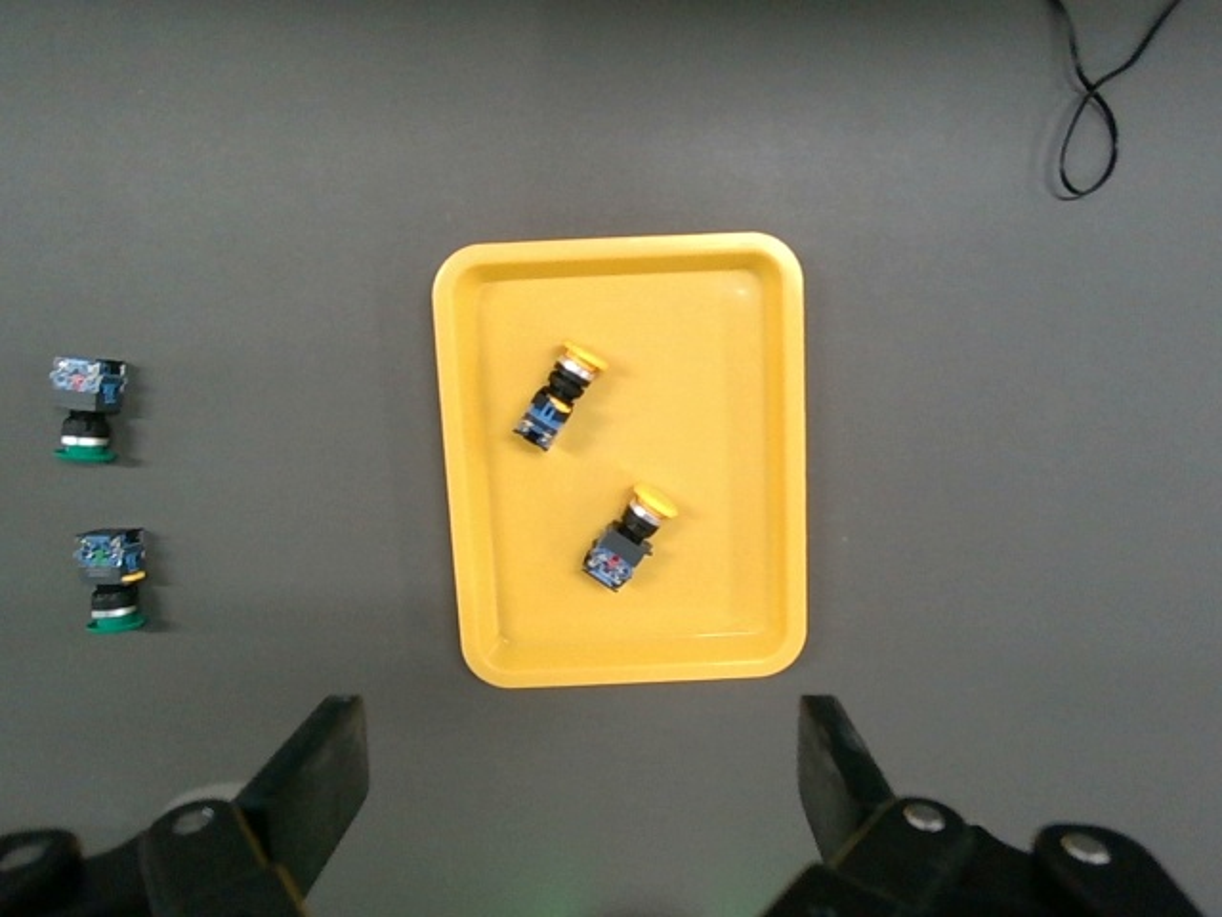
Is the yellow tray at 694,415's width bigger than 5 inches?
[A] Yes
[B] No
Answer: [A]
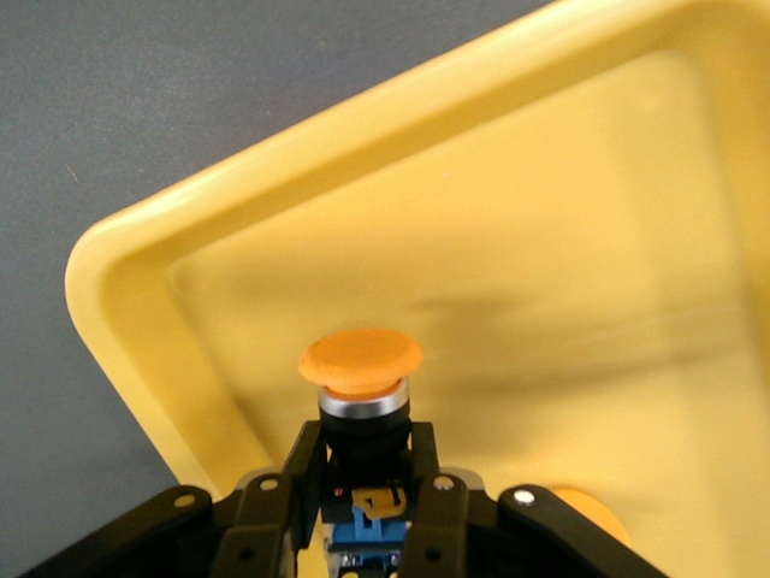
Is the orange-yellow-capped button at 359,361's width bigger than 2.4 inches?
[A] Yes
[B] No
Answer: [B]
